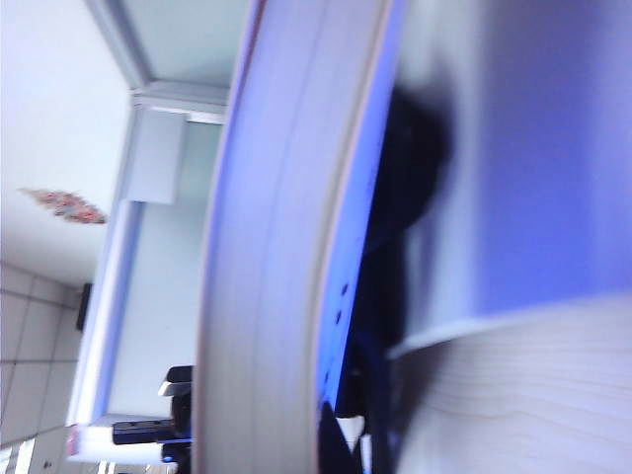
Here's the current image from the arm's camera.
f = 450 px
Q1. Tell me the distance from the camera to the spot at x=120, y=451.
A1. 27.9 inches

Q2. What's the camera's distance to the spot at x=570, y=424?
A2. 8.7 inches

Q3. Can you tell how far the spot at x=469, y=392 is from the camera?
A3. 13.3 inches

